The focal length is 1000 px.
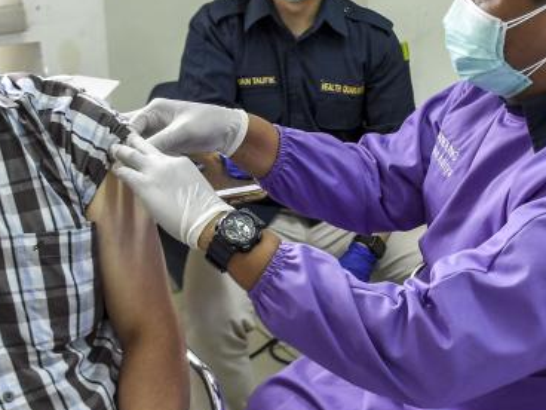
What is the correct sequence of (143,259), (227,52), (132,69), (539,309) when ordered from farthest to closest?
(132,69) → (227,52) → (143,259) → (539,309)

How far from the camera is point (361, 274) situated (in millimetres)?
2667

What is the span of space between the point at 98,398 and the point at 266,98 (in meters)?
1.48

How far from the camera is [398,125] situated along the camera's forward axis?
2.86m

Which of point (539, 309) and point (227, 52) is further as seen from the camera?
point (227, 52)

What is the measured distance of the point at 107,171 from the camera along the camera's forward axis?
154 cm

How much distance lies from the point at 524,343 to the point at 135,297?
0.59 metres

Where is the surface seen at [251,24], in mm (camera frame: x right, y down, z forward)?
(-59, -502, 2808)

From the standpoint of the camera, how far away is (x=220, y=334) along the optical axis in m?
2.61

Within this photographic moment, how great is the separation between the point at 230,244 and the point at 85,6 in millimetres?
2070

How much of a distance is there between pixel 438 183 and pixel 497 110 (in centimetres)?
17

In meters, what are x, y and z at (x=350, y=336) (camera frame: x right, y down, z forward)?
(0.11, 0.18, 1.34)

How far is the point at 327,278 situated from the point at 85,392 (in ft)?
1.31

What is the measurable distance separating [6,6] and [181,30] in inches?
32.2

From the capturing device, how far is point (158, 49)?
147 inches

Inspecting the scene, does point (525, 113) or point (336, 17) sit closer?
point (525, 113)

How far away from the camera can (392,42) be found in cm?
291

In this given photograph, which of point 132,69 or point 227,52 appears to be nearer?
point 227,52

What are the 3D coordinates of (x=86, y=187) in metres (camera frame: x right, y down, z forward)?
(-0.28, -0.03, 1.51)

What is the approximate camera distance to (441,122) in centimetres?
185

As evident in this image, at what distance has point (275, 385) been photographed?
1.73 metres

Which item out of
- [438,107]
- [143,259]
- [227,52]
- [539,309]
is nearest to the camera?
[539,309]

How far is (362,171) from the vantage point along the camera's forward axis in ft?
6.25
